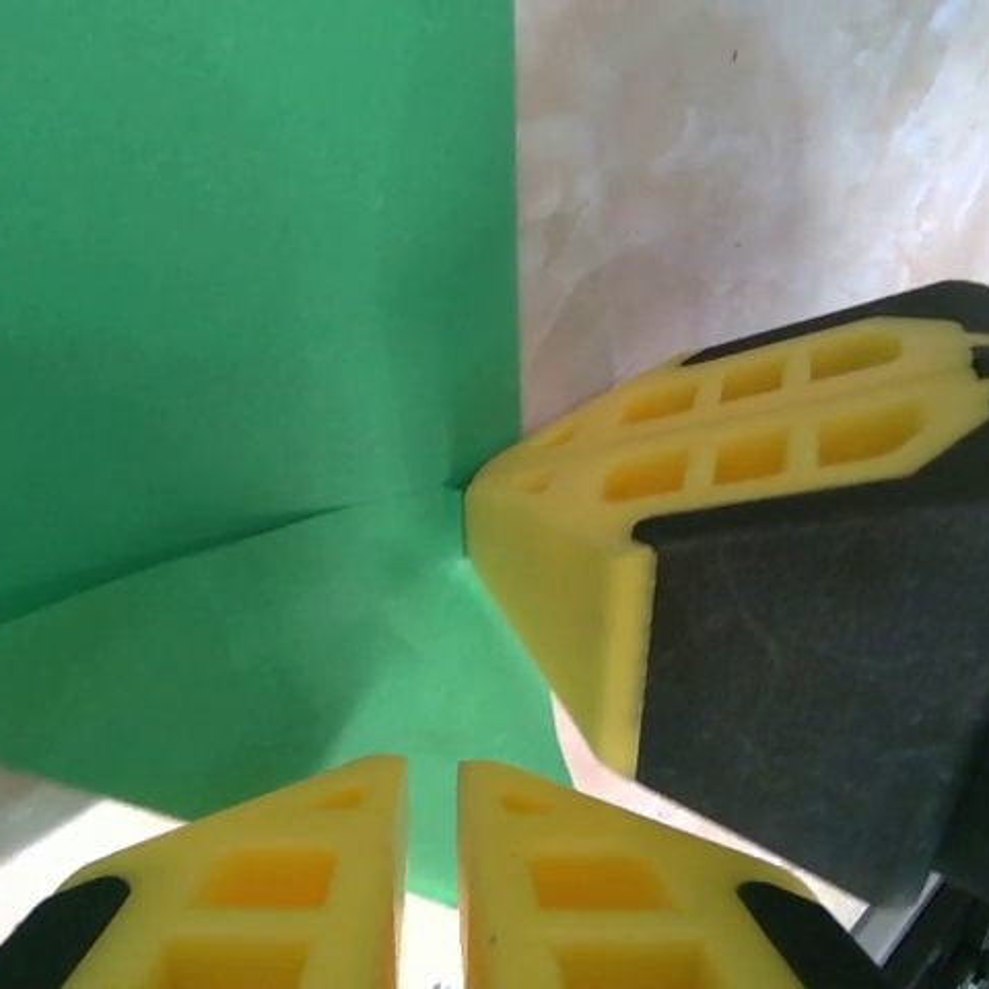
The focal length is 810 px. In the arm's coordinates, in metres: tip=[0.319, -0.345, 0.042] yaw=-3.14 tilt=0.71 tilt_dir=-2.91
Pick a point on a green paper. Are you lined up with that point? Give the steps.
Green paper: at (186, 689)
Going straight down, the gripper lands at: (321, 709)
Error right in the picture ≈ -0.018 m
Error up in the picture ≈ 0.009 m
Picture right, in the arm's axes = (cos(yaw), sin(yaw)) = (cos(-3.14), sin(-3.14)) = (-1.000, -0.002)
Picture up, in the arm's axes = (-sin(yaw), cos(yaw)) = (0.002, -1.000)
Move = error right × picture right + error up × picture up = -0.018 × (-1.000, -0.002) + 0.009 × (0.002, -1.000) = (0.018, -0.009) m
Goal = tip + move = (0.319, -0.345) + (0.018, -0.009) = (0.337, -0.354) m
Distance to move = √(0.018² + (-0.009)²) = 0.02012 m
Lined up (within 0.02 m)? 0.02012 ≥ 0.02, so no
